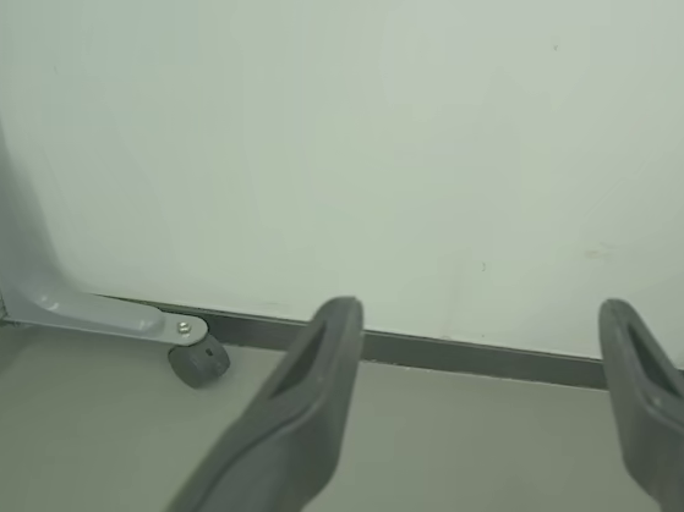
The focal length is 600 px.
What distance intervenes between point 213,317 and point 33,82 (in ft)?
0.99

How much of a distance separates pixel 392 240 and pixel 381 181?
0.07 meters

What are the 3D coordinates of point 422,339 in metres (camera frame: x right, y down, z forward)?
(0.103, 0.104, 0.750)

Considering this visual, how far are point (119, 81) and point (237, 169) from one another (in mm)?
132

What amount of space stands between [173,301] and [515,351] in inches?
16.75

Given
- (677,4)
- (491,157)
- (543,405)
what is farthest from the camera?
(543,405)

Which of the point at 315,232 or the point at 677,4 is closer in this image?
the point at 677,4

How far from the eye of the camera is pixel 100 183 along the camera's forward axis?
2.281ft

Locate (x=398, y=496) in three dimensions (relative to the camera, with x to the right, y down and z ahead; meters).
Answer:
(0.059, 0.255, 0.620)

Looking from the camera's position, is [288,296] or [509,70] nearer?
[509,70]

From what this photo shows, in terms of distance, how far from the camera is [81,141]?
0.67 meters

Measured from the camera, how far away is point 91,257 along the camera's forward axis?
75.0 cm

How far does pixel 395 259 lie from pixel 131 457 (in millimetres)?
343

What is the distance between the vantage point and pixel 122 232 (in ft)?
2.38

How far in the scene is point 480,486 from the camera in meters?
0.63

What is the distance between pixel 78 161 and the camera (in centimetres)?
68.5

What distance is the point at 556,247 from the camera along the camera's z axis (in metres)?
0.65

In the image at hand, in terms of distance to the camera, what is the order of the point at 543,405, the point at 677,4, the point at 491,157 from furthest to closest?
the point at 543,405 > the point at 491,157 > the point at 677,4

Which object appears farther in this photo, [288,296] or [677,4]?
[288,296]

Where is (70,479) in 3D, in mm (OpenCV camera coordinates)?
(-258, 218, 625)

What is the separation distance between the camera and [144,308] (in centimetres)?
72.8

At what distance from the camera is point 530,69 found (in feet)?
1.82

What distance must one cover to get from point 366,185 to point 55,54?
0.31m
